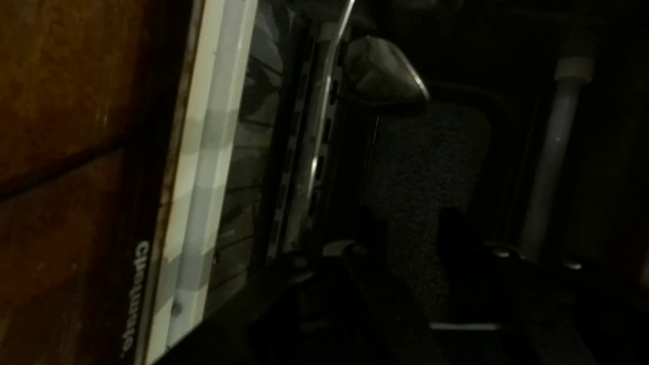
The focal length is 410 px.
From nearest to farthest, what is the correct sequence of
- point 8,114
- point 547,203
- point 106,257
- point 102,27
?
point 8,114
point 102,27
point 106,257
point 547,203

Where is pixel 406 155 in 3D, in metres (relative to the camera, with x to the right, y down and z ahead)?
(0.068, -0.023, 0.339)

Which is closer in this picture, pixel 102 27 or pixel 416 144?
pixel 102 27

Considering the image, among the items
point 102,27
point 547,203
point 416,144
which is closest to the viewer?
point 102,27

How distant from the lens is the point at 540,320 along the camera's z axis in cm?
8.6

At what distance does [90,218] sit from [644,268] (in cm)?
20.2

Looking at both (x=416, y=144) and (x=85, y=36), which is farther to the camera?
(x=416, y=144)

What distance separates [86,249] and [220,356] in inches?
3.40

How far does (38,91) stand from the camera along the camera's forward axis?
0.112 metres

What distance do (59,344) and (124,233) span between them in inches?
1.66

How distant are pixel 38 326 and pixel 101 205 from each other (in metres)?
0.042

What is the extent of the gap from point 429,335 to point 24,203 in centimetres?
11.3

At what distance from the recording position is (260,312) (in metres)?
0.095

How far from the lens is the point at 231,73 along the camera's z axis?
157 mm

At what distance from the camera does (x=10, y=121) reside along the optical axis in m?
0.106

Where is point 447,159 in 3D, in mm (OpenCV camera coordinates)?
(100, -19, 330)

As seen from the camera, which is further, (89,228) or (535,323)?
(89,228)

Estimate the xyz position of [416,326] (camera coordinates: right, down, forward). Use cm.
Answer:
(1.9, 2.9, 8.3)

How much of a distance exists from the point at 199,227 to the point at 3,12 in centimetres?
9.8

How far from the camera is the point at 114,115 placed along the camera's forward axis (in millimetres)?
140

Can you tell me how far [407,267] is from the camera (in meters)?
0.350

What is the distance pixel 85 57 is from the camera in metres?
0.124

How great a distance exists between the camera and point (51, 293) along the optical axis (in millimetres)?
132
